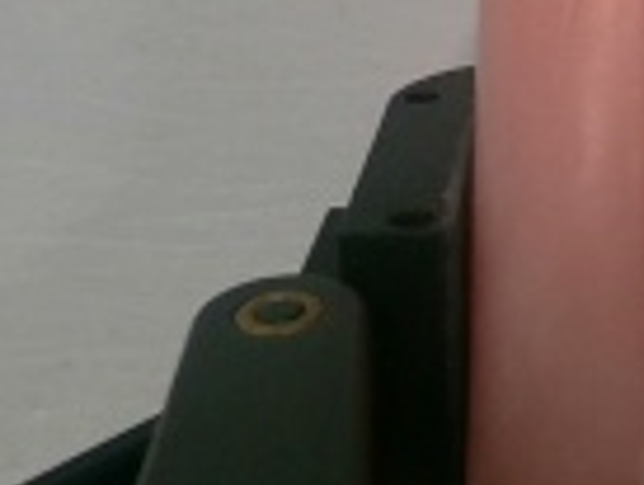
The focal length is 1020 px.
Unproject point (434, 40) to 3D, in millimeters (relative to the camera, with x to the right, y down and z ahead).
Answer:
(14, -24, 122)

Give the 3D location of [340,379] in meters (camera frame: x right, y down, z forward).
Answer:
(0.002, 0.009, 0.070)

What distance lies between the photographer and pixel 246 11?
12.5 centimetres

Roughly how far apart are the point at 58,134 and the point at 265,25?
0.026 metres

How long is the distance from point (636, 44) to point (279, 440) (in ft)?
0.107

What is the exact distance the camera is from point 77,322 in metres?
0.124

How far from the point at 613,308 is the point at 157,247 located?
0.238 feet

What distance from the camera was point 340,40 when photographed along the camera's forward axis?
0.123m

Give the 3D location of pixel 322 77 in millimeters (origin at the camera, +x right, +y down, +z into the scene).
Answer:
(0, -19, 123)

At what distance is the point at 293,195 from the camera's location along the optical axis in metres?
0.122

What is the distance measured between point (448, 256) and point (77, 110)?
0.211 ft

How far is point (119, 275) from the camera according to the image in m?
0.123

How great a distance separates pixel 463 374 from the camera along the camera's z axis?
7.9cm

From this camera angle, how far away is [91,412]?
4.81 inches

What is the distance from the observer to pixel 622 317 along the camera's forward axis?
2.34 inches

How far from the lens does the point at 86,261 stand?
0.407 feet
